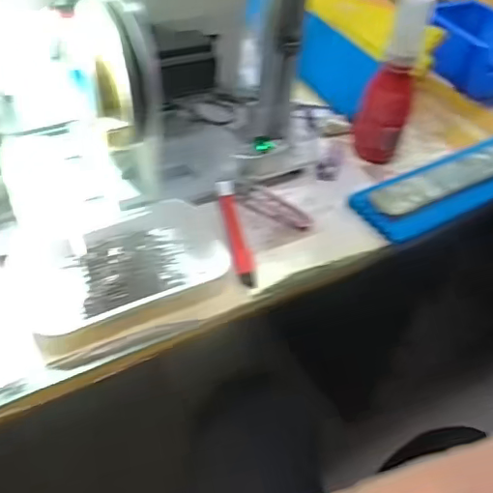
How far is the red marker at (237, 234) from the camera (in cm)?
52.2
